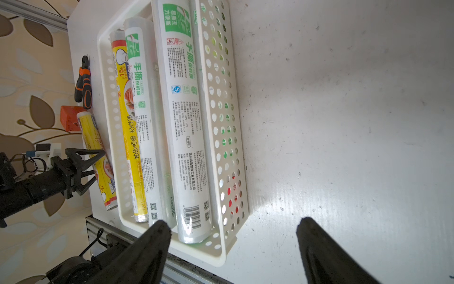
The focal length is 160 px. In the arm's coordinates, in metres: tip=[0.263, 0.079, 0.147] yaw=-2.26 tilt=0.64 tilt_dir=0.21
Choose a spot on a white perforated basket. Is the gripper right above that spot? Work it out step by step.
White perforated basket: pixel (218, 137)
Spot straight below the gripper: (281, 172)
Error right in the picture: about -0.059 m
Error up in the picture: about 0.046 m
Picture right, in the arm's axes = (cos(yaw), sin(yaw)) = (cos(-2.26), sin(-2.26)) = (-0.636, -0.772)
Picture up, in the arm's axes = (-sin(yaw), cos(yaw)) = (0.772, -0.636)
Move = error right * picture right + error up * picture up = -0.059 * (-0.636, -0.772) + 0.046 * (0.772, -0.636) = (0.073, 0.016) m
Target = tip + move = (0.263, 0.079) + (0.073, 0.016) = (0.336, 0.095) m
Length of the move = sqrt(0.073^2 + 0.016^2) = 0.075 m
Lined up (within 0.02 m)? 0.075 >= 0.02, so no
